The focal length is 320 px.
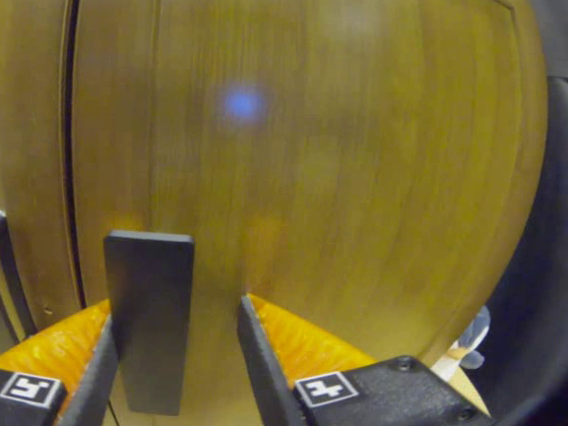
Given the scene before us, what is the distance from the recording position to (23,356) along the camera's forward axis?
0.067 metres

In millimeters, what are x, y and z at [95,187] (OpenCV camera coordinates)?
(-75, -11, 109)

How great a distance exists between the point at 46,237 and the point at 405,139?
0.574ft

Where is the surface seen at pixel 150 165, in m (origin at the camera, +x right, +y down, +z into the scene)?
(-0.051, -0.020, 0.111)

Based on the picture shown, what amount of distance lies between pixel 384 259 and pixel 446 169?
0.060 m

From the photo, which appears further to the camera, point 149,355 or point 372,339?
point 372,339

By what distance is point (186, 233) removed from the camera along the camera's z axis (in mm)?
126

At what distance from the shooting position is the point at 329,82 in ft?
0.375

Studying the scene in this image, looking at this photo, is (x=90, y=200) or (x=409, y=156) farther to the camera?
(x=409, y=156)

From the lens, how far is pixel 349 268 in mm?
156

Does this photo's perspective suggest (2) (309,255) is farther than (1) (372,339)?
No

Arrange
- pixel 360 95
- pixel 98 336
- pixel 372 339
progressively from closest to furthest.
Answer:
pixel 98 336, pixel 360 95, pixel 372 339

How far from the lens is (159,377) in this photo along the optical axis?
0.130 m

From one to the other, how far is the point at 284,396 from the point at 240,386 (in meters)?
0.133

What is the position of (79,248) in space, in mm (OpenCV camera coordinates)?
(-91, 21, 120)

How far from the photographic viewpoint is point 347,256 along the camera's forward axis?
15.2cm

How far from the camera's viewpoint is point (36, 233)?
114mm

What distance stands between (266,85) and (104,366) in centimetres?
13.2

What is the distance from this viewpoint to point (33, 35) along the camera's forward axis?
0.078 meters

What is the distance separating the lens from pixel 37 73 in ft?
0.284

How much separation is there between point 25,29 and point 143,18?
0.187 ft

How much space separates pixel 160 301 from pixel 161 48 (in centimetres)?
10.9

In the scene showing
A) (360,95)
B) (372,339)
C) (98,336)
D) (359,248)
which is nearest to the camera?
(98,336)
